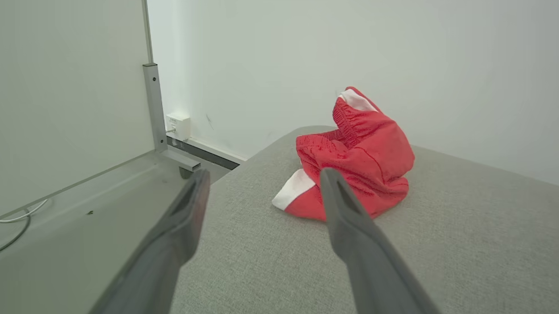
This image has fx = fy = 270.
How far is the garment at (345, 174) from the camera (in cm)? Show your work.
Real span ≈ 12.6 cm
Endpoints: (306, 135), (383, 212)
Span in pixels = √((383 - 306)² + (212 - 135)²) = 109 px
Distance = focal length · real span / span in pixels = 270 · 12.6 / 109 = 31.2 cm
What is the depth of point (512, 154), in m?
0.57
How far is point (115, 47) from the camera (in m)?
0.73
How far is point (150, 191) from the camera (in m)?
0.95
